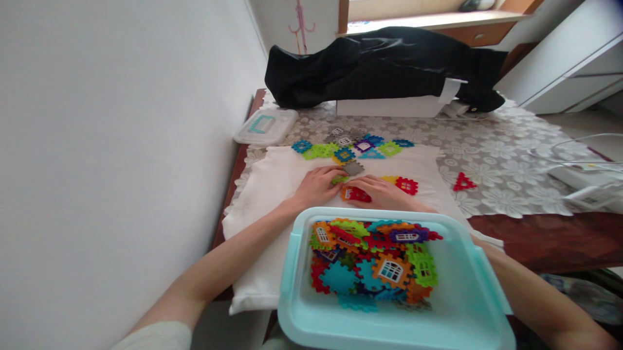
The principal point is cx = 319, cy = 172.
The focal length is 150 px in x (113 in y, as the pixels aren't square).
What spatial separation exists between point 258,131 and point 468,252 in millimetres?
629

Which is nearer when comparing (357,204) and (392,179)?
(357,204)

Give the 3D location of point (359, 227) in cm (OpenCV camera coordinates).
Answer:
(6.2, 11.3, 23.9)

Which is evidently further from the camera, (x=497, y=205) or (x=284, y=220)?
(x=497, y=205)

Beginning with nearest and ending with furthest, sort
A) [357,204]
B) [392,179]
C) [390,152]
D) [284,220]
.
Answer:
[284,220], [357,204], [392,179], [390,152]

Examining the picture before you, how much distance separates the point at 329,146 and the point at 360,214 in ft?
0.95

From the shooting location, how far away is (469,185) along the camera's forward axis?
0.38m

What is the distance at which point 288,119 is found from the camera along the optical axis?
0.58 metres

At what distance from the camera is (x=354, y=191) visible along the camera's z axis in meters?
0.38

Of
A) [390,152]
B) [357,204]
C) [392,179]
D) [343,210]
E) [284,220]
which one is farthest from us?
[390,152]

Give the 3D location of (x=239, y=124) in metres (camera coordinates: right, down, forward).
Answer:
(-0.304, -0.240, 0.587)

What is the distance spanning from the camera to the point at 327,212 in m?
0.23

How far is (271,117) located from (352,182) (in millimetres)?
476

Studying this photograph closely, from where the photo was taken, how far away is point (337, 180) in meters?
0.41

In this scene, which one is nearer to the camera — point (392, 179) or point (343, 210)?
point (343, 210)

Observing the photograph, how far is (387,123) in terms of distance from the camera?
1.780 ft

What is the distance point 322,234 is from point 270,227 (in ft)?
0.33

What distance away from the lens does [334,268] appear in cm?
25.9

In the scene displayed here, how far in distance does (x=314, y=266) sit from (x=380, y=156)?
37.8 cm

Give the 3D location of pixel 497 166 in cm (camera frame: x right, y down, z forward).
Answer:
(47.7, -2.1, 41.3)

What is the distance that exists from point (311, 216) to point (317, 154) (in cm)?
26.4

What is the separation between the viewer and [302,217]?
0.23m

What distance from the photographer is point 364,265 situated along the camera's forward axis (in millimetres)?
252
